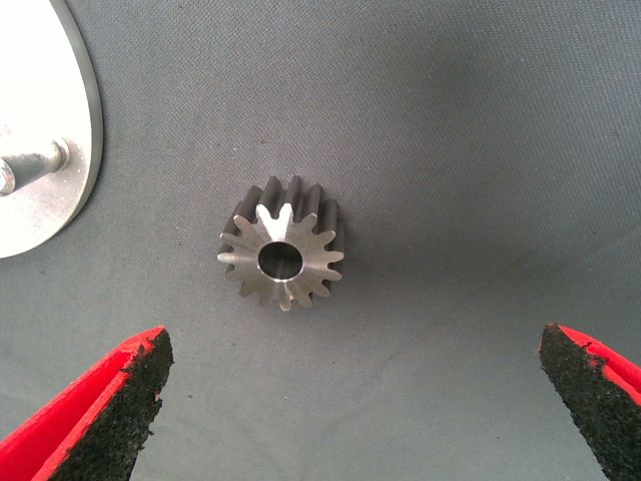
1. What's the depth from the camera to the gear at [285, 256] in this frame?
Roughly 13.6 centimeters.
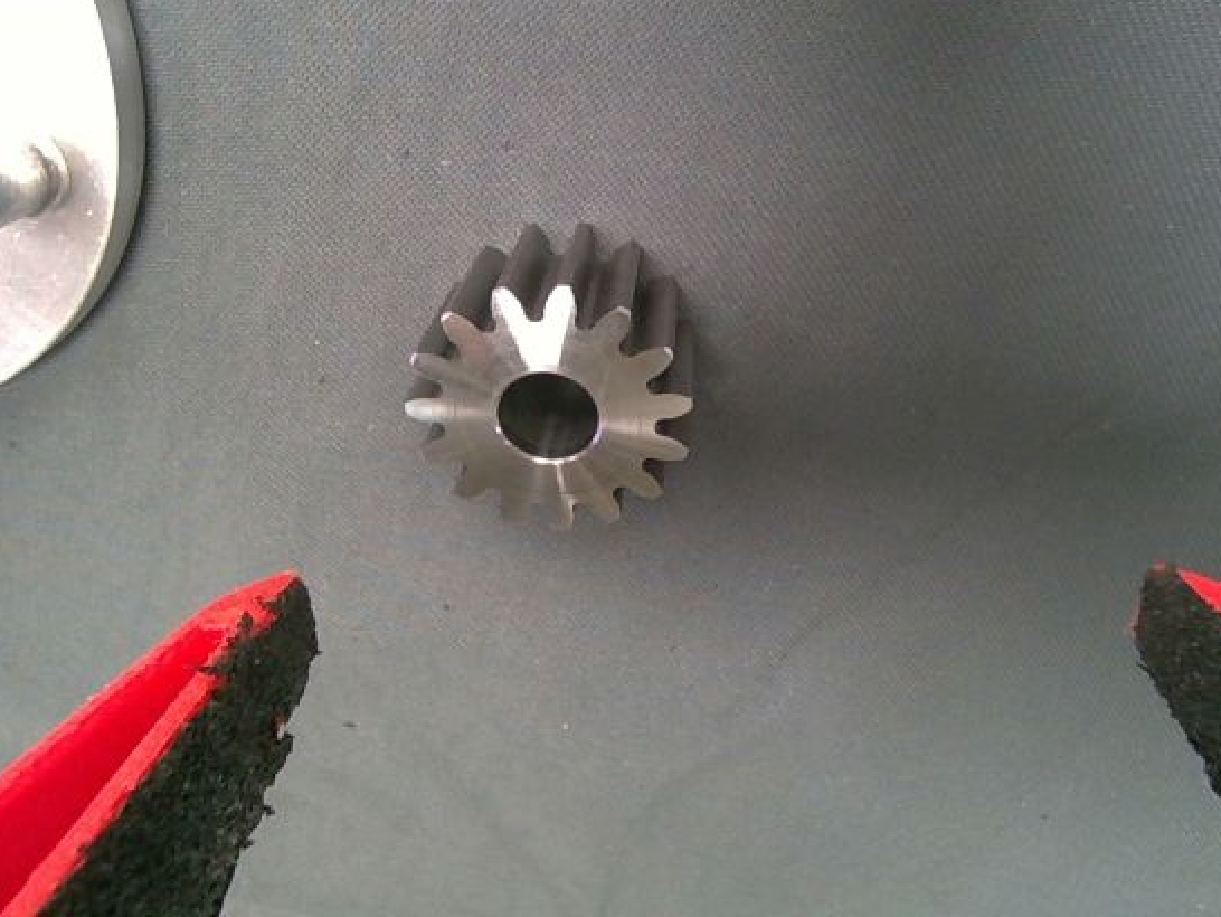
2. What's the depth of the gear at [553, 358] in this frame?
Roughly 12.0 centimeters.
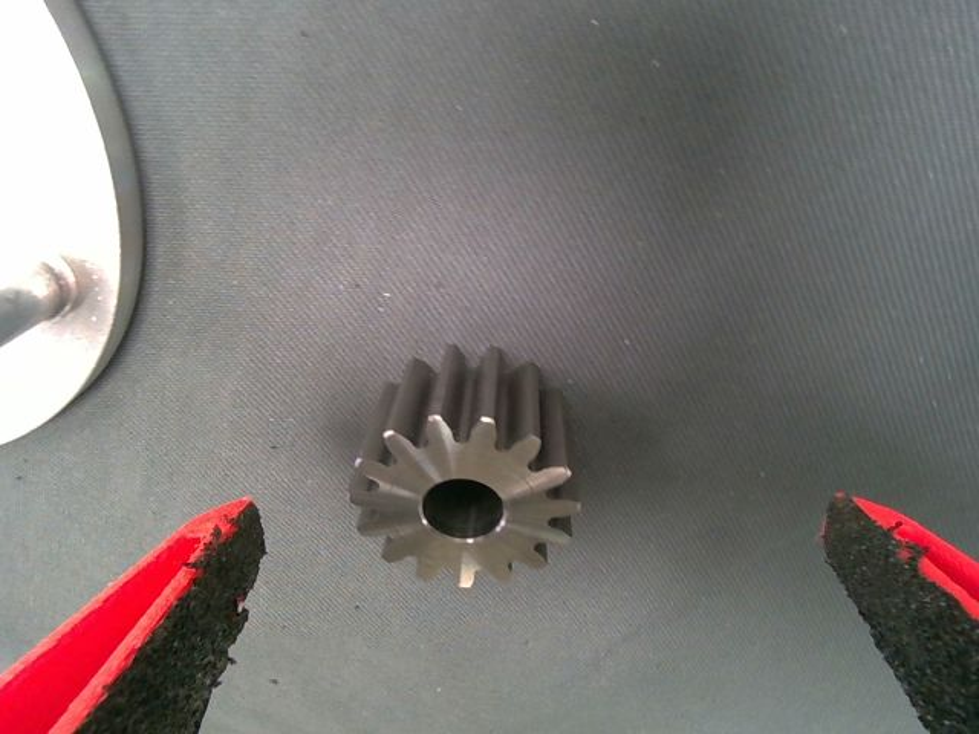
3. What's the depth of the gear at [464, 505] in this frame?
Roughly 11.3 centimeters.
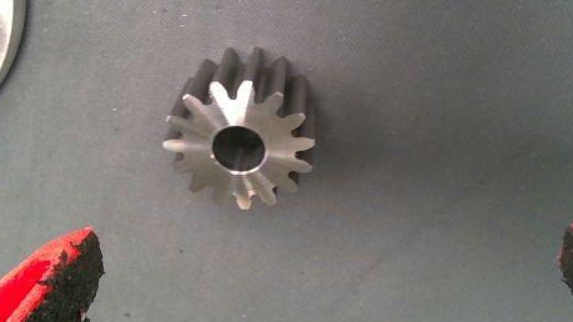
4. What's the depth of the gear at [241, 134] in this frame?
Roughly 14.0 centimeters.
